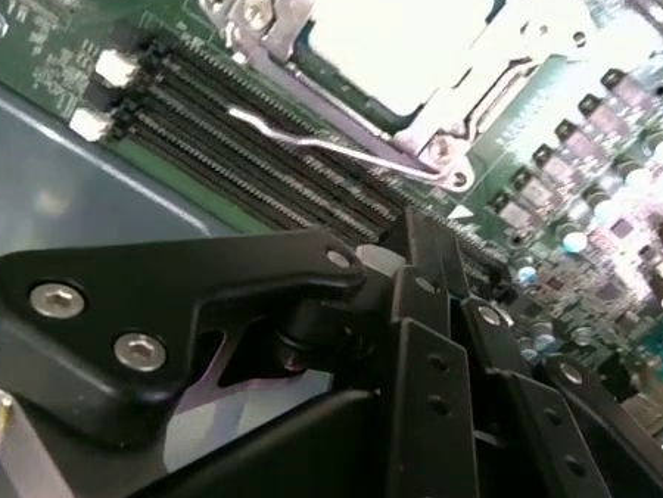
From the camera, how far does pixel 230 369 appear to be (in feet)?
0.35

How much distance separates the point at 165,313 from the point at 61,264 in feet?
0.05

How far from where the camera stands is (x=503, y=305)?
0.20m

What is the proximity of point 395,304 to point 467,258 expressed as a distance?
4.32 inches

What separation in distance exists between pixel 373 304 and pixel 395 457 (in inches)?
1.93

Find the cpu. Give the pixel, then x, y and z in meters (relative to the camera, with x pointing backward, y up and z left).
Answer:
[394,8], at (-0.169, 0.069, -0.018)

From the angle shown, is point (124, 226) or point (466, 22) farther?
point (124, 226)

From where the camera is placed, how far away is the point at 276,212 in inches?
8.31

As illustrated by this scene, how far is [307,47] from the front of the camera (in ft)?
0.59

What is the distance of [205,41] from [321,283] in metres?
0.11

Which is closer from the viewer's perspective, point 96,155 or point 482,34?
point 482,34

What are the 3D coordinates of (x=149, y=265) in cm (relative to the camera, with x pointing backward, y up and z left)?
(-9.1, -0.3, 2.7)

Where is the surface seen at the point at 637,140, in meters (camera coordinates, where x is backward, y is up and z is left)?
(-0.187, 0.036, -0.101)

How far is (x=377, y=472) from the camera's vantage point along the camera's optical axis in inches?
2.77

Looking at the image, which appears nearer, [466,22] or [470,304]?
[470,304]

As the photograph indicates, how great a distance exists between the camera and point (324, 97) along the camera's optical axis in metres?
0.19

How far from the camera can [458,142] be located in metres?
0.19

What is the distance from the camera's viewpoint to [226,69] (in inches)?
7.47
